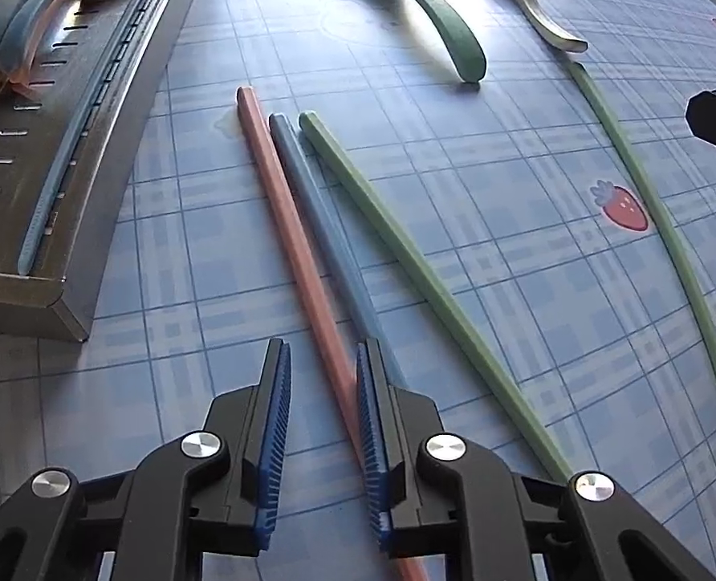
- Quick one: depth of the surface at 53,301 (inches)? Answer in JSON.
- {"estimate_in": 3.6}
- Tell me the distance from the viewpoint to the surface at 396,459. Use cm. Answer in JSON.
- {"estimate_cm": 8.3}
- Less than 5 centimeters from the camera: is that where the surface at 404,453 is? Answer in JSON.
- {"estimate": false}
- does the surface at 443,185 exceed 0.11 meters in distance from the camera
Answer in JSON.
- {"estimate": true}
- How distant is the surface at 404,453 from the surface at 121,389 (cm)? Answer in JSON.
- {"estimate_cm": 8.4}
